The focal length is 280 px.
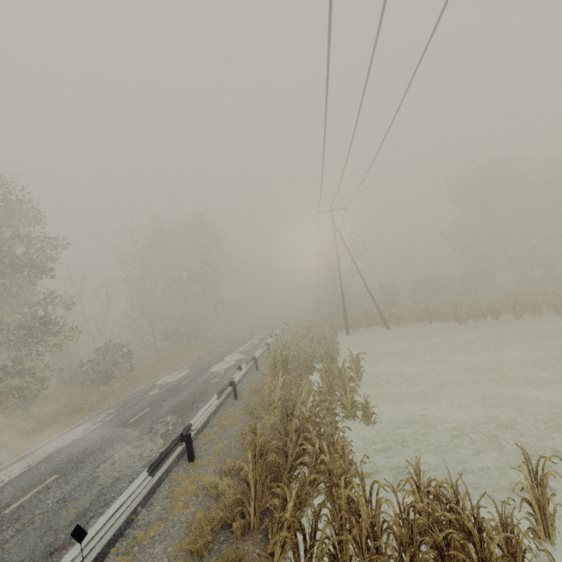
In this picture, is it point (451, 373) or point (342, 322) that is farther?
point (342, 322)

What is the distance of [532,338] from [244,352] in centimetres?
2005

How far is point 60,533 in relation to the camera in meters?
6.31

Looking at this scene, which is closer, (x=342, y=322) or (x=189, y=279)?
(x=342, y=322)

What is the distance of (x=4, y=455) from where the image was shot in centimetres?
1201

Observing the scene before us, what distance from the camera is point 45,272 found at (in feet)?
46.9

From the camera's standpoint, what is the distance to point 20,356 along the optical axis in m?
20.7

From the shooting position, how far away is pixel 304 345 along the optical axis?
21234 millimetres

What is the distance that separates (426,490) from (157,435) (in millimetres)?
9438

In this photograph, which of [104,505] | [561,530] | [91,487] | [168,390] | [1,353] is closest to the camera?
[561,530]

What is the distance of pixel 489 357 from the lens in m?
14.8

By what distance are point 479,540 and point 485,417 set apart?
6.78 meters

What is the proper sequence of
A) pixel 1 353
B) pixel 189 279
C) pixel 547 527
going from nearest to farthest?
pixel 547 527 < pixel 1 353 < pixel 189 279

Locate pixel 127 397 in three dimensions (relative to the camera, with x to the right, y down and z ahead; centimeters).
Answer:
(-934, 709, 1712)

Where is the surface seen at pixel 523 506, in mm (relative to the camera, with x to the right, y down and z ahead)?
(5016, 4653, 5805)

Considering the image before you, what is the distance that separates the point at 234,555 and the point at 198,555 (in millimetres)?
1058

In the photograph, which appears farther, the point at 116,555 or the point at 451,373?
the point at 451,373

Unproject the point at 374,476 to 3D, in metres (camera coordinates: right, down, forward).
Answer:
(2.49, 5.20, 7.48)

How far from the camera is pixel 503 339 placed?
56.6 ft

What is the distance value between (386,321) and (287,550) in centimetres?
2566
